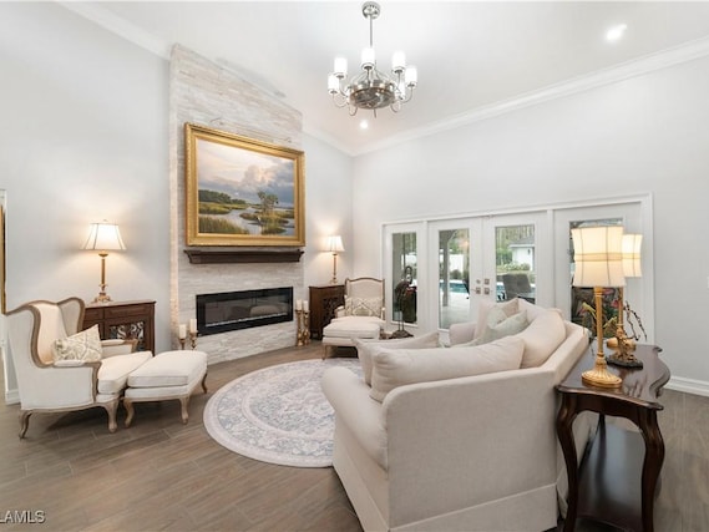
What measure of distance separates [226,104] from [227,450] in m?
4.46

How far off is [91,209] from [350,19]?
3600 millimetres

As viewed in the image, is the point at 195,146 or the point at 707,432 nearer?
the point at 707,432

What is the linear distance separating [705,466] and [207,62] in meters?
6.50

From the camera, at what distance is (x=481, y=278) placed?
16.5ft

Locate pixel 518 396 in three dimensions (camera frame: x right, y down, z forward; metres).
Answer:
(0.79, 0.63, 1.60)

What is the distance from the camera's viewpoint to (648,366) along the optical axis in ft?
6.77

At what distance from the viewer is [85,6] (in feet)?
12.3

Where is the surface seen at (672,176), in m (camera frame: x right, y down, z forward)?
(3.35, -0.94, 3.50)

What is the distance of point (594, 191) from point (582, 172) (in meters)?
0.28

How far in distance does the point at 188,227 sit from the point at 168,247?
1.42 ft

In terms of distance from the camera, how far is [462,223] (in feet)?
17.3

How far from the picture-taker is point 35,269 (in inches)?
142

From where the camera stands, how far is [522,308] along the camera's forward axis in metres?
2.89

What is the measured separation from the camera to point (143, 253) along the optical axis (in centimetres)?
435

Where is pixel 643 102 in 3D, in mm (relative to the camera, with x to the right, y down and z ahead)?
(3161, -1785, 3640)

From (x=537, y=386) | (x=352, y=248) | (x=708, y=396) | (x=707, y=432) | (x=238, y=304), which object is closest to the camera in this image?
(x=537, y=386)

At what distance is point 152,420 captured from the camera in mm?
3041

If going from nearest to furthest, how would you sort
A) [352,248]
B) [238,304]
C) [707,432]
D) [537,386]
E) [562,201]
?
[537,386] < [707,432] < [562,201] < [238,304] < [352,248]

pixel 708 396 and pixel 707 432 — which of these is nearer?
pixel 707 432

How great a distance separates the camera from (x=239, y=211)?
4.96 m

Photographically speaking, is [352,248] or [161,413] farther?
[352,248]

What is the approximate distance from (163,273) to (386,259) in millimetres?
3657
